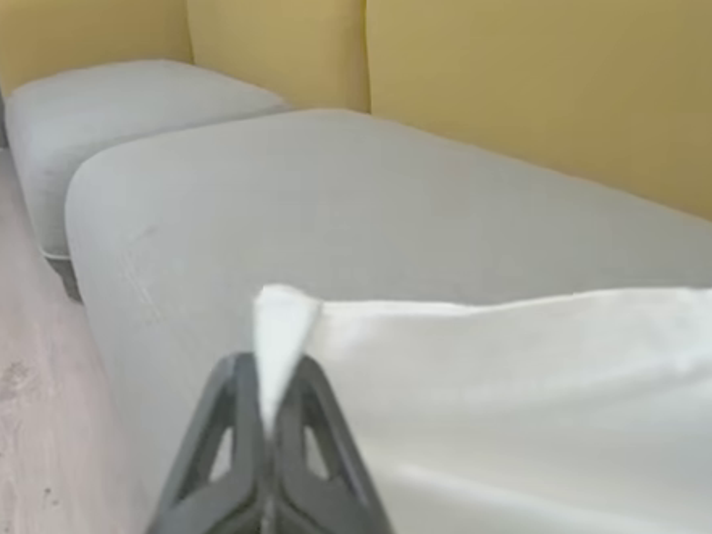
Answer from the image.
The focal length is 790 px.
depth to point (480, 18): 1.2 m
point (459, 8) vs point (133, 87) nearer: Point (459, 8)
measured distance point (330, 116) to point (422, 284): 0.8 m
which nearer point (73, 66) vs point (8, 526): Point (8, 526)
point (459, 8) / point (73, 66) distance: 1.6 m
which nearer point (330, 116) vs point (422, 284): Point (422, 284)
